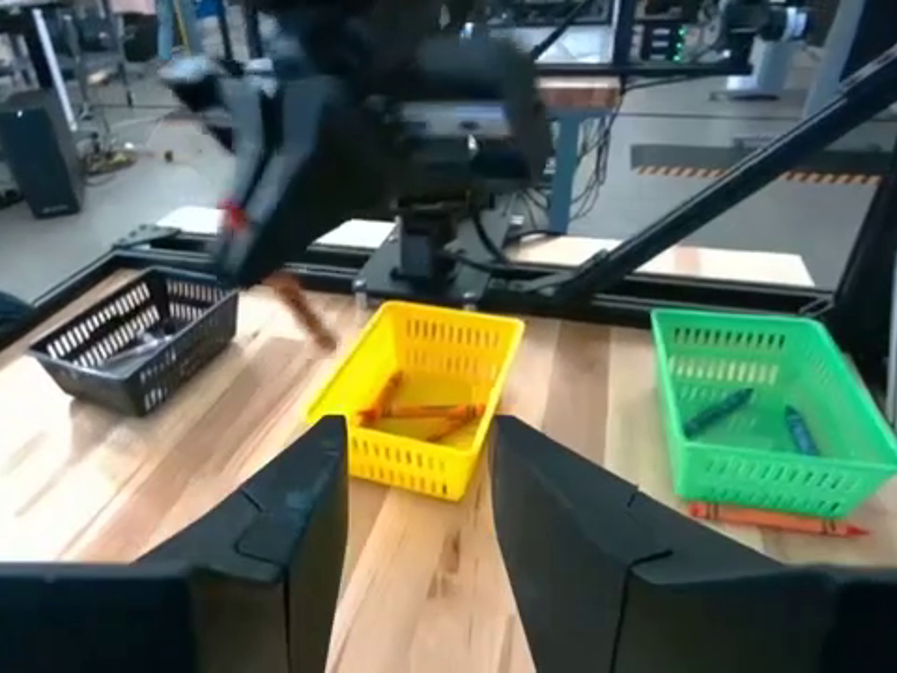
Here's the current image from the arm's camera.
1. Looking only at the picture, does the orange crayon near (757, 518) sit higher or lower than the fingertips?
In the picture, the orange crayon near (757, 518) appears lower than the fingertips.
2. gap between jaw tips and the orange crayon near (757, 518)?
It measures 0.337 metres.
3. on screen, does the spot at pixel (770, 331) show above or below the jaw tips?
The spot at pixel (770, 331) appears above the jaw tips in the image.
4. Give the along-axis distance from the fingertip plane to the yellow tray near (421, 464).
The yellow tray near (421, 464): 0.224 metres.
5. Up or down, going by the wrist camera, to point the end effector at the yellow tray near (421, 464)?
Down in the wrist-cam view.
